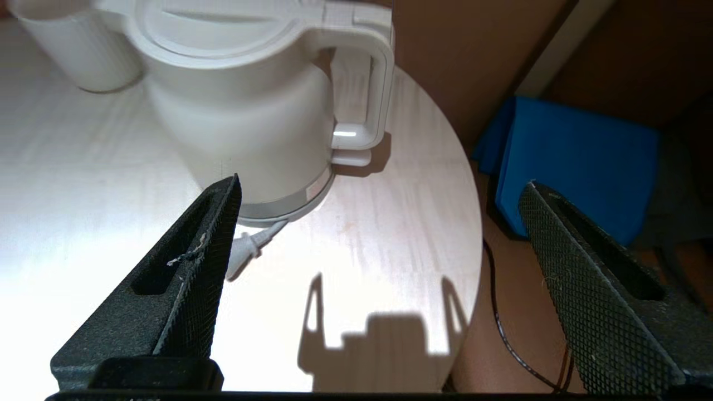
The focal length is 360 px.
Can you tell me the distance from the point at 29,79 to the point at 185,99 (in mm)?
333

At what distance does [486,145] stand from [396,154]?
393 millimetres

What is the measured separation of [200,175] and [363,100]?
22.0 cm

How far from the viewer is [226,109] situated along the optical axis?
222 millimetres

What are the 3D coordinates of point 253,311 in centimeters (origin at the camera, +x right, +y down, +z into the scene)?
(-8.7, 9.2, 30.3)

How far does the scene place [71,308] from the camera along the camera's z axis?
0.289 meters

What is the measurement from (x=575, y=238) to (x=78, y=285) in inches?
14.18

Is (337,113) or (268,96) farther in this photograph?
(337,113)

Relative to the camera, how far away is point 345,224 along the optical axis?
350mm

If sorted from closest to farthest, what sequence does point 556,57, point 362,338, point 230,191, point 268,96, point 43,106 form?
1. point 230,191
2. point 268,96
3. point 362,338
4. point 43,106
5. point 556,57

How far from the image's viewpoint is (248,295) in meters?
0.309

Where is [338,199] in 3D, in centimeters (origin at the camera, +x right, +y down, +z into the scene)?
(-1.9, -0.3, 36.4)

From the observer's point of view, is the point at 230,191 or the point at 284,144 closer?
the point at 230,191

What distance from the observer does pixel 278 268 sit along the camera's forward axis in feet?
1.064

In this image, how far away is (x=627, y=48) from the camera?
56.0cm

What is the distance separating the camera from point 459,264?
33.9 cm

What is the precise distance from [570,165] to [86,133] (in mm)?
694

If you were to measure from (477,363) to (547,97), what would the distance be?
0.511 metres

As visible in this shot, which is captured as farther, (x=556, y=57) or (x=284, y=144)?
(x=556, y=57)

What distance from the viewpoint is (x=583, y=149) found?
0.619 m

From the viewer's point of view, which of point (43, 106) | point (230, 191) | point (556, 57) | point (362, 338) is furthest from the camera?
point (556, 57)

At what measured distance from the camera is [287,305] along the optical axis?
12.12 inches

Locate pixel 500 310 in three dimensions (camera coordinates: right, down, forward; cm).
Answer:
(25.0, 19.0, 62.6)
